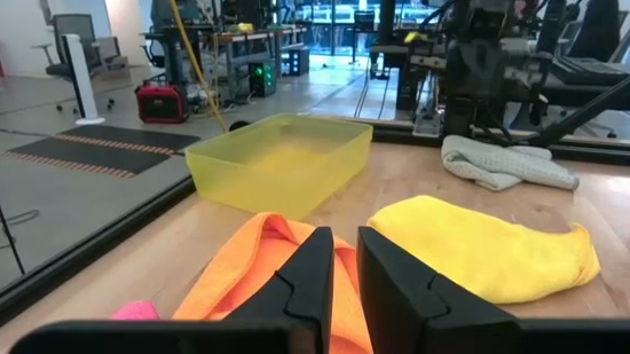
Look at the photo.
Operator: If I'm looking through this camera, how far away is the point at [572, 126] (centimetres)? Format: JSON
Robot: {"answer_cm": 62.2}
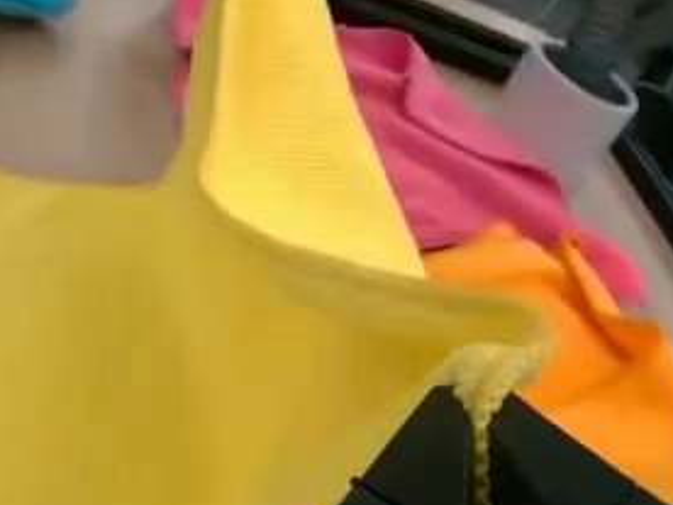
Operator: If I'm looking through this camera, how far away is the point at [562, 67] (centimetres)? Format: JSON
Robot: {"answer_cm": 58.1}
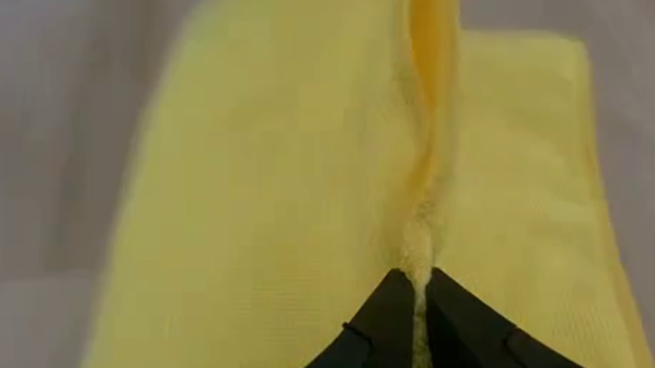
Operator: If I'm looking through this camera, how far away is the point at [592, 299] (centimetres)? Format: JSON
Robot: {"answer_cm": 13.4}
